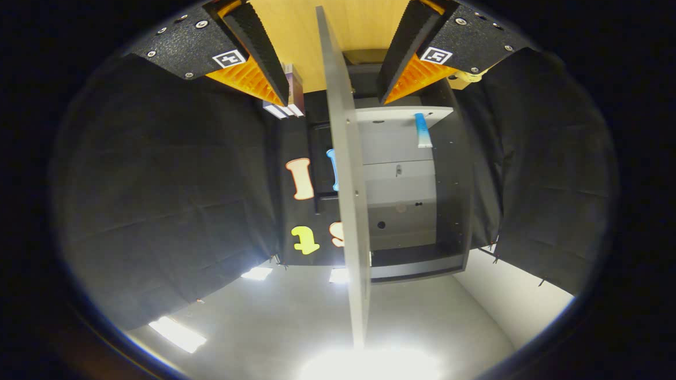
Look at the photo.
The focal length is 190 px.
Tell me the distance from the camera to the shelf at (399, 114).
It's roughly 54.2cm from the lens.

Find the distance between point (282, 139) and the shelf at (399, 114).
About 88.0cm, straight-line.

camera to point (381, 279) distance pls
I'd estimate 58.8cm.

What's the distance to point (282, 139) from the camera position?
About 119.9cm.

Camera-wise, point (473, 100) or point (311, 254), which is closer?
That's point (473, 100).

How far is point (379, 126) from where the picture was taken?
Depth: 68.2cm.

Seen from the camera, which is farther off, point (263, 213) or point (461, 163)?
Point (263, 213), it's more distant.

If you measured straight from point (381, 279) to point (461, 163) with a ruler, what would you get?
About 52.6cm.

